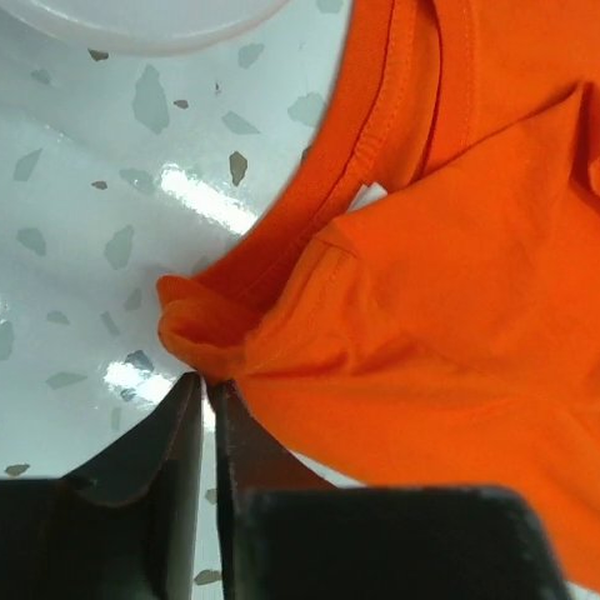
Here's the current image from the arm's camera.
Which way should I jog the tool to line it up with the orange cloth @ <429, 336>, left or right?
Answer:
right
